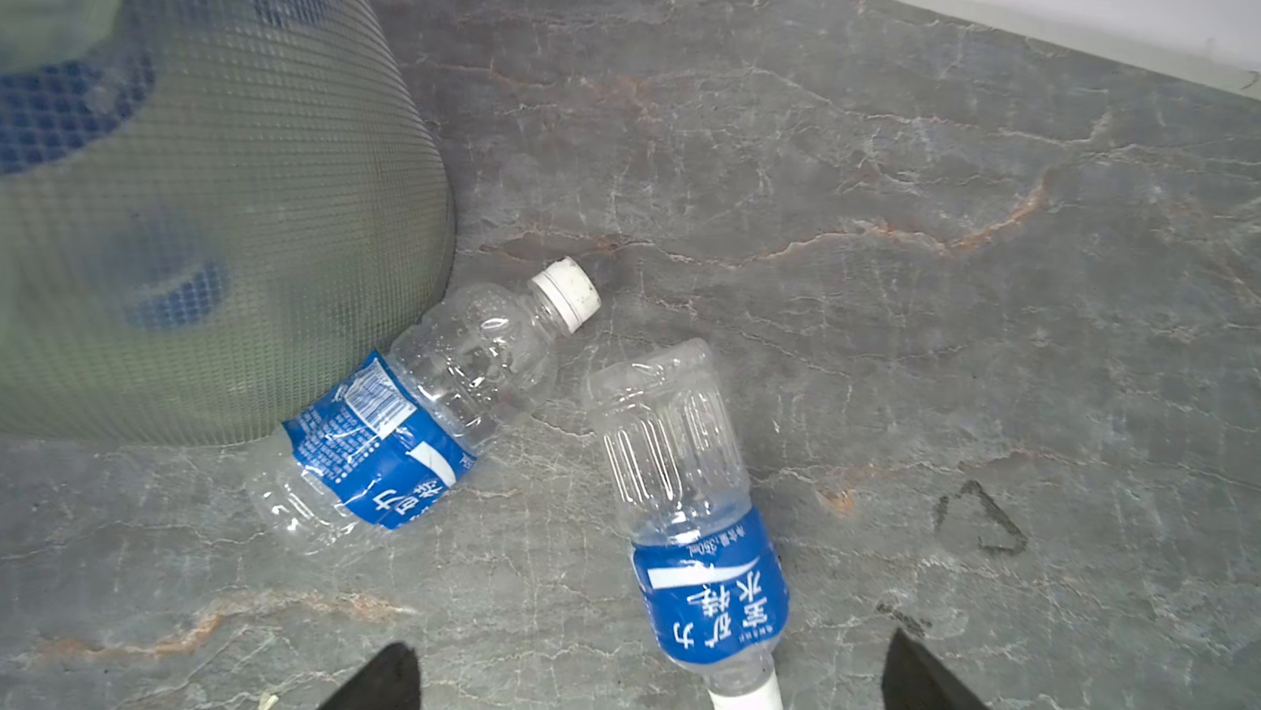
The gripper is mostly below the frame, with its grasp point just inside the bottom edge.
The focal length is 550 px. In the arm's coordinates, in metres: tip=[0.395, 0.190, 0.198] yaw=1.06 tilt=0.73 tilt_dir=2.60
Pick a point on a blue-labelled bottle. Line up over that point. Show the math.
Blue-labelled bottle: pixel (704, 557)
Going straight down, the gripper lands at: (634, 580)
Offset right in the picture: about 0.028 m
Offset up in the picture: about 0.010 m
Picture right, in the arm's axes = (cos(yaw), sin(yaw)) = (cos(1.06), sin(1.06)) = (0.489, 0.872)
Picture up, in the arm's axes = (-sin(yaw), cos(yaw)) = (-0.872, 0.489)
Move = offset right * picture right + offset up * picture up = 0.028 * (0.489, 0.872) + 0.010 * (-0.872, 0.489) = (0.005, 0.029) m
New position = tip + move = (0.395, 0.190) + (0.005, 0.029) = (0.400, 0.219) m
Distance to move = sqrt(0.005^2 + 0.029^2) = 0.029 m
Lined up to begin with (within 0.02 m)? 0.029 >= 0.02, so no
